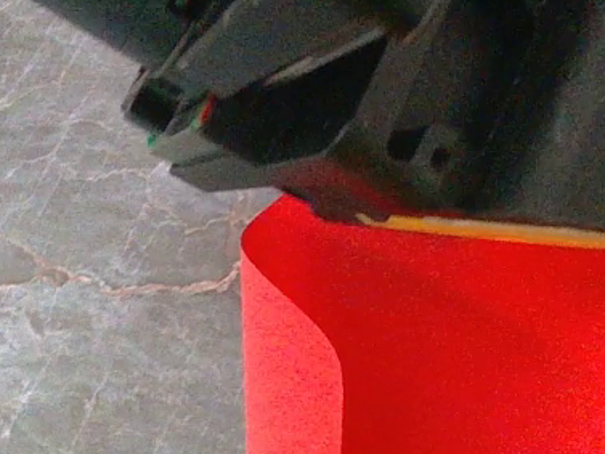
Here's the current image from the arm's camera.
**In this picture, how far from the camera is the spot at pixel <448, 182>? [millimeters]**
72

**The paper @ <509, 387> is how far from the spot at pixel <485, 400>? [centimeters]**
0.5

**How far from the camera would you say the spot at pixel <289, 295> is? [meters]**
0.146

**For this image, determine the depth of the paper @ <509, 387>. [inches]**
4.6

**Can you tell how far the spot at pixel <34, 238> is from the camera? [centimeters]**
19.3

